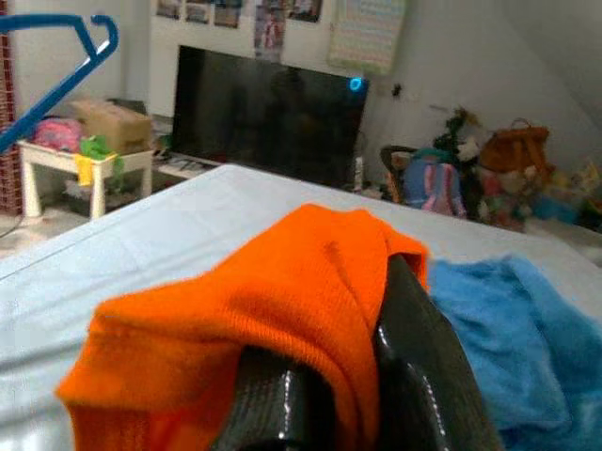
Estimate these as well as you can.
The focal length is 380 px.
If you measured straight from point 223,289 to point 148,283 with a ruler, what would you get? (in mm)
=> 319
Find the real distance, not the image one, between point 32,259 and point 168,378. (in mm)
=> 362
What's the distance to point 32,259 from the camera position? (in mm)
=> 356
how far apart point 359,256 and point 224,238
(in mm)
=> 421
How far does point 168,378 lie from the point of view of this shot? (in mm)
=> 71
